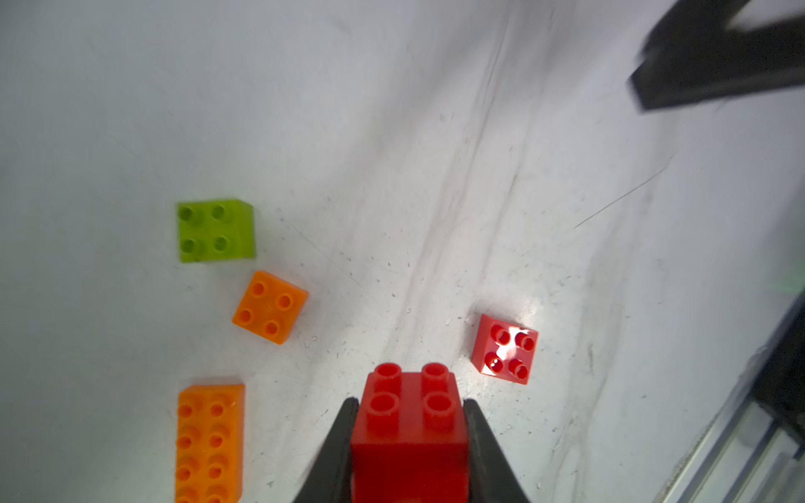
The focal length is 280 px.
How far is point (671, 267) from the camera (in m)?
0.195
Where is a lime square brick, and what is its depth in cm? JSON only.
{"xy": [215, 230], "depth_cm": 14.6}
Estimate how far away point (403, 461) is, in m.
0.068
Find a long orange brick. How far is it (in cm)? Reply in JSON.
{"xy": [209, 441], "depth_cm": 15.2}
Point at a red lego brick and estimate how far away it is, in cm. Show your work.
Location: (411, 418)
Edge pixels: (352, 432), (466, 432)
Span in the image = 466 - 352 = 114 px
True span: about 2.9 cm
Distance = focal length * true span / span in the image = 280 * 2.9 / 114 = 7.1 cm
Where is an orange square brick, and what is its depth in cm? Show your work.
Location: (270, 307)
Edge pixels: (244, 295), (295, 320)
Span in the image = sqrt((295 - 244)^2 + (320 - 295)^2) = 57 px
True span: about 3.0 cm
Distance = focal length * true span / span in the image = 280 * 3.0 / 57 = 14.7 cm
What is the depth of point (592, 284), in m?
0.189
